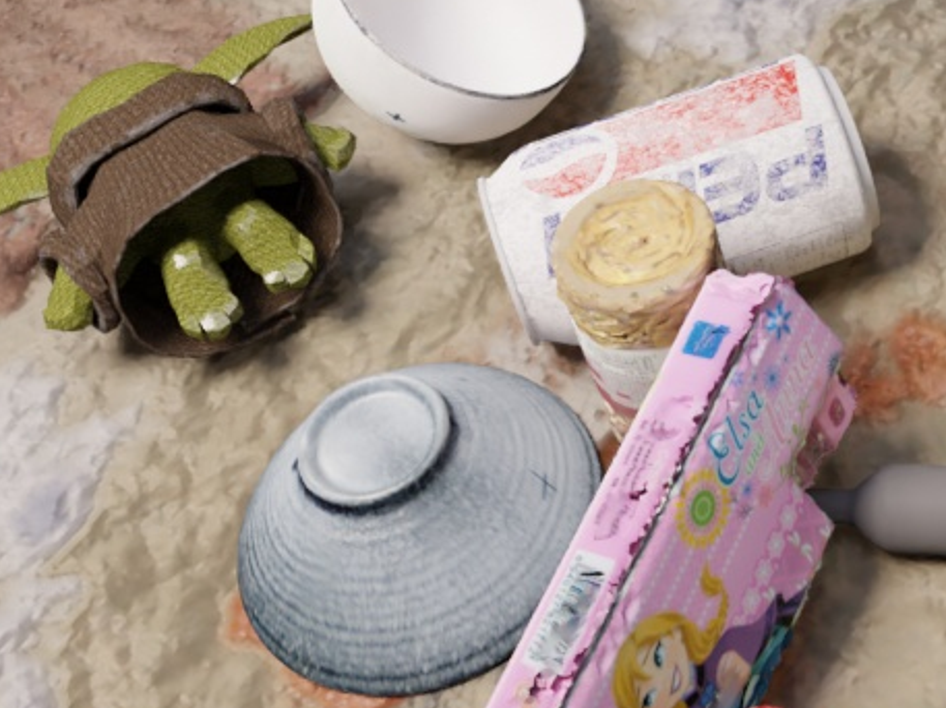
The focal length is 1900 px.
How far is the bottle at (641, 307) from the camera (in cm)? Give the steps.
Edge pixels: (631, 179), (631, 417)
Actual size ~ 8.2 cm
Apparent size = 417 - 179 = 238 px
Depth = focal length * actual size / apparent size = 1900 * 8.2 / 238 = 65.5 cm
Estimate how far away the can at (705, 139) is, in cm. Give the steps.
Edge pixels: (495, 258), (862, 139)
Actual size ~ 14.4 cm
Apparent size = sqrt((862 - 495)**2 + (258 - 139)**2) = 386 px
Depth = focal length * actual size / apparent size = 1900 * 14.4 / 386 = 70.9 cm
